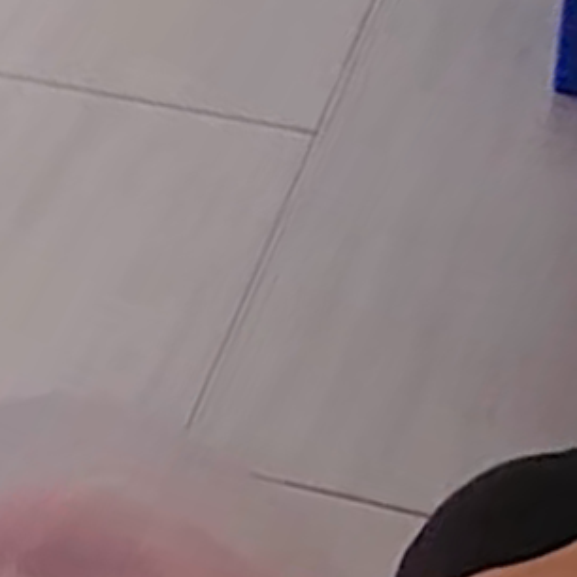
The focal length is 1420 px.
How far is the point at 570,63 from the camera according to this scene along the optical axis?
41.66 inches

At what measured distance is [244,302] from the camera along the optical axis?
0.989m

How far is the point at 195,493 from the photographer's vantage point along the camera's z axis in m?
0.832

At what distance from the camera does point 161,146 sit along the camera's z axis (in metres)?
1.062

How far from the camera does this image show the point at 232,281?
39.40 inches

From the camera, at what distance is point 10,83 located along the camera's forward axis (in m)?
1.084

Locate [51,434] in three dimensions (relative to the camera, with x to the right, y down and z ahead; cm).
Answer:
(-15.7, 9.7, 95.2)

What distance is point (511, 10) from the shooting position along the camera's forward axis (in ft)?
3.586

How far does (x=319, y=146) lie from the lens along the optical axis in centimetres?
102.6

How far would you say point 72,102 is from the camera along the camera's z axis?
1.080m
